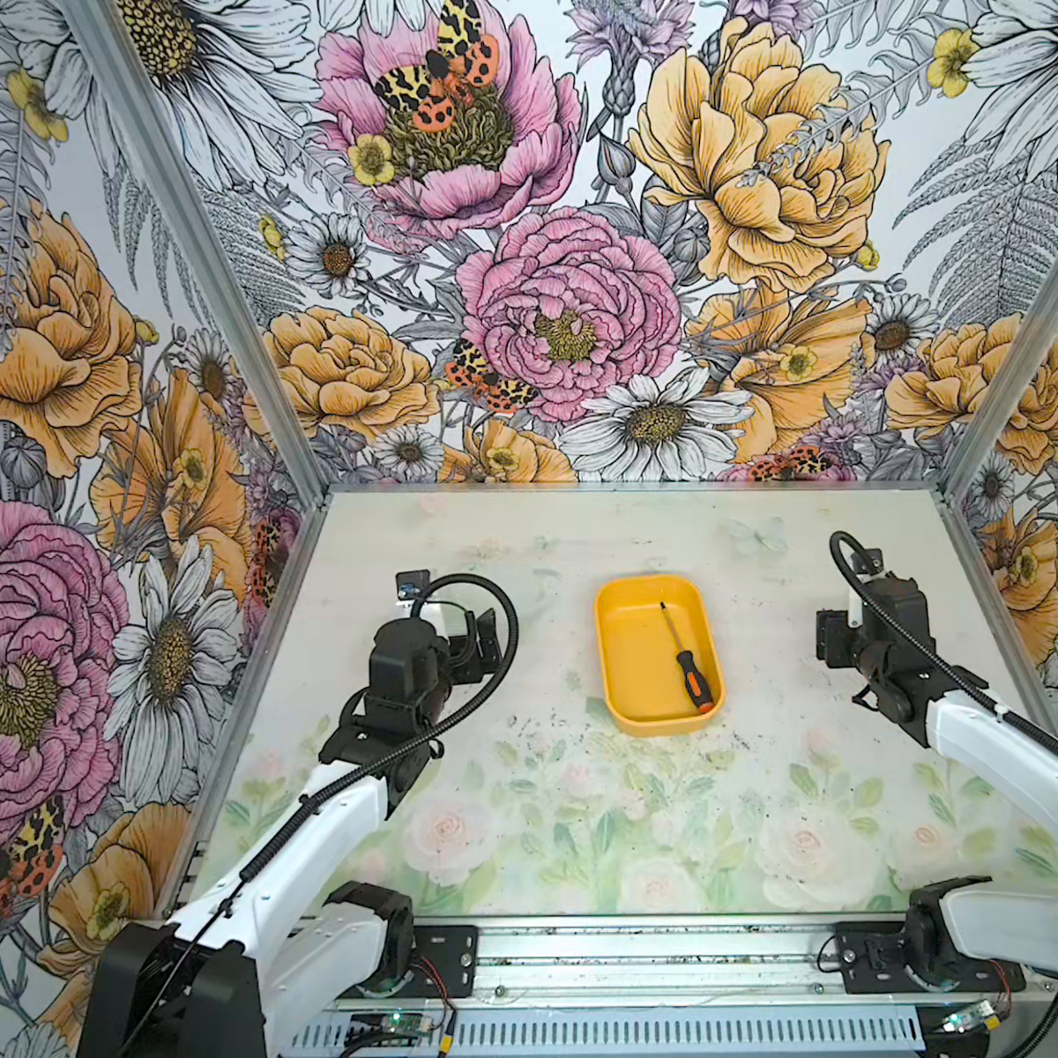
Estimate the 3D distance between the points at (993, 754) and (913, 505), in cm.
75.7
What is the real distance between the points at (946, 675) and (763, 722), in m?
0.379
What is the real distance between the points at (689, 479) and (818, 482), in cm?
25.1
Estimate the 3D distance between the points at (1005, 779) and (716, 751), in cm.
42.2
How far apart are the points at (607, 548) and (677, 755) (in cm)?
37.9
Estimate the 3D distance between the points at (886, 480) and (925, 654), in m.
0.758
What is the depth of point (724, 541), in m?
1.169
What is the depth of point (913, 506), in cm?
122.6
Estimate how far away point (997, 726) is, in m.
0.562
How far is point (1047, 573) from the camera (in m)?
1.023
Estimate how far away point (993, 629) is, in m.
1.067
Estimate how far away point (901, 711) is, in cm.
64.6
